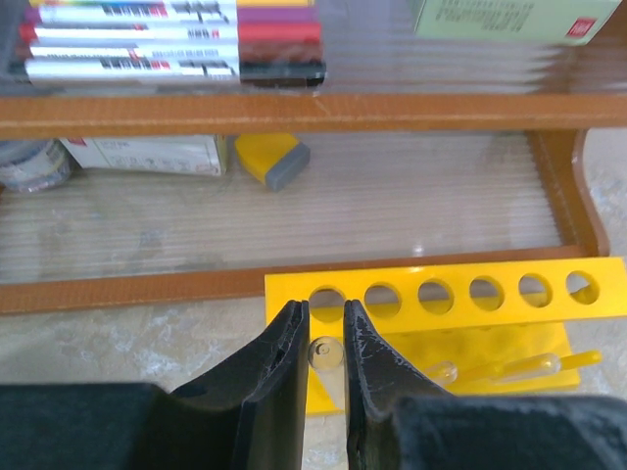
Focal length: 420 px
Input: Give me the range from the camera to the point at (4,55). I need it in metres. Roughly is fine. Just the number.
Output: 0.20
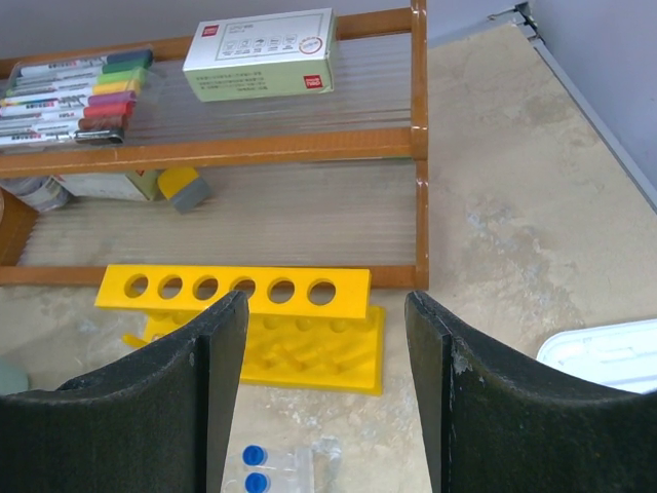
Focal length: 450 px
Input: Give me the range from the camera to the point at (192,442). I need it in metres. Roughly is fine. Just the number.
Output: 0.09
